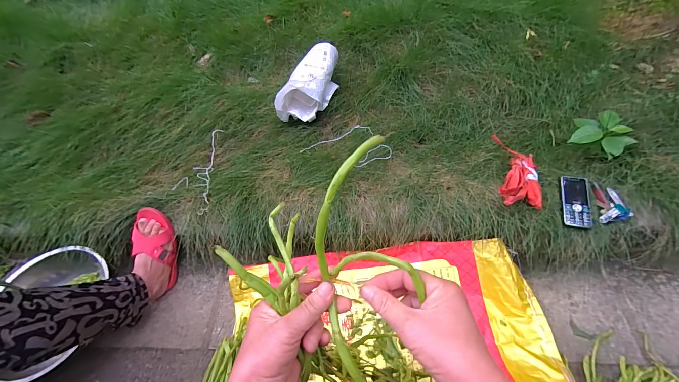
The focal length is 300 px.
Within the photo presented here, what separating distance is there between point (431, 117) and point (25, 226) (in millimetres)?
1182

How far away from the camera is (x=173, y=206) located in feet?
2.54

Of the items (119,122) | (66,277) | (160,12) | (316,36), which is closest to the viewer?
(66,277)

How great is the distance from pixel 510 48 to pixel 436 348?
3.772ft

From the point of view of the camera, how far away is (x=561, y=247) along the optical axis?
0.67 m

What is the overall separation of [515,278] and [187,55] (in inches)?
55.84

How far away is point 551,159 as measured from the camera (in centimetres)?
79.5

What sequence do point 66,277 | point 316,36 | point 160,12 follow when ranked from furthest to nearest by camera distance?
point 160,12
point 316,36
point 66,277

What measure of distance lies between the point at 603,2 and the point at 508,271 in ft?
4.51

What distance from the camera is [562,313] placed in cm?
70.3

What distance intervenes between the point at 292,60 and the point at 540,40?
35.36 inches

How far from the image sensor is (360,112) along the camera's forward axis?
97.0 cm

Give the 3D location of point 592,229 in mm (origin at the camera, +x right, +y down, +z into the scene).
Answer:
(571, 87, 670)

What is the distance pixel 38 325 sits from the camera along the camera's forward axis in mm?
515

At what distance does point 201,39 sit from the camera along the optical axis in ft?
4.17

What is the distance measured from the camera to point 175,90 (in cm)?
109.5

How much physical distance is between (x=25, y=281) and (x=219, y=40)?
104.3 cm

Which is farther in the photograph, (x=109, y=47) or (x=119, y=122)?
(x=109, y=47)

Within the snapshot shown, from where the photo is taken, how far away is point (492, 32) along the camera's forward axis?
3.562ft

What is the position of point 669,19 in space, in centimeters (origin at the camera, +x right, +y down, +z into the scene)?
(124.7, -64.7, 112.3)

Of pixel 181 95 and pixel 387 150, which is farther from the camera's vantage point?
pixel 181 95

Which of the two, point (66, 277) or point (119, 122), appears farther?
point (119, 122)

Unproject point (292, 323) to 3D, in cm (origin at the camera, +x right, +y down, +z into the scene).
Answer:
(-4.4, 12.3, 27.7)
